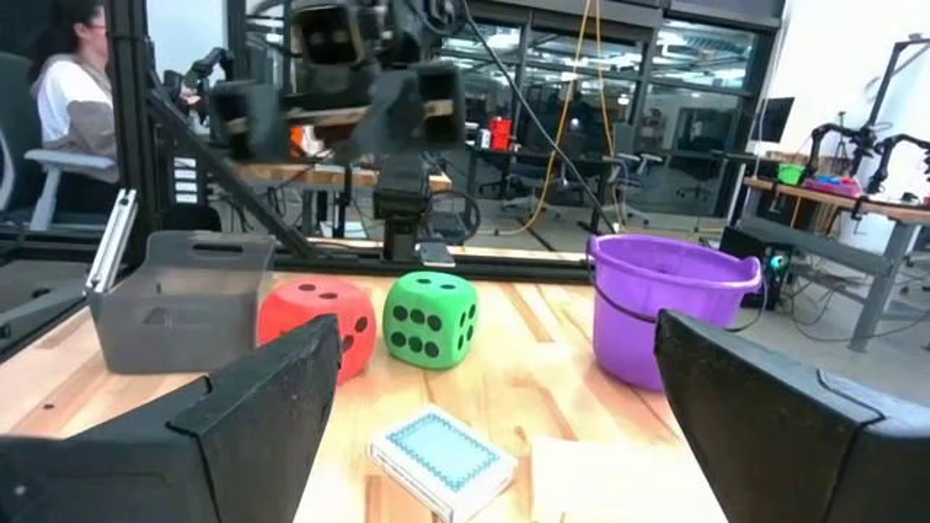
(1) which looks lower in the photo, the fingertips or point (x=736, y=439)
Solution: point (x=736, y=439)
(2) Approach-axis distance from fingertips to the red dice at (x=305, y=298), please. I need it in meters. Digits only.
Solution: 0.287
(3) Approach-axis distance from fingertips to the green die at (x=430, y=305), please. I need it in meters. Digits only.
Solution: 0.318
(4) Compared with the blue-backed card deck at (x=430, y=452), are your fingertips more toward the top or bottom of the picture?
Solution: top
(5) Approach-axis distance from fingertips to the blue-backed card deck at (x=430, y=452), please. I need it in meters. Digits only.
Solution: 0.174
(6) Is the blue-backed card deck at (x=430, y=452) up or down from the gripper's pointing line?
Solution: down
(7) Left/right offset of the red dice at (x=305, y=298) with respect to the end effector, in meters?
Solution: 0.149 to the left
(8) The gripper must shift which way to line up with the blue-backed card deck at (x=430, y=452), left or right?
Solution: left
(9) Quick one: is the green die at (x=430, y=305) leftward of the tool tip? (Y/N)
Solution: Y
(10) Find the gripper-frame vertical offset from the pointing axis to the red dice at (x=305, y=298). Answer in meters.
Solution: 0.128 down
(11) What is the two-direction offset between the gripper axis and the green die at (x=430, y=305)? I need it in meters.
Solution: 0.040 to the left and 0.150 down
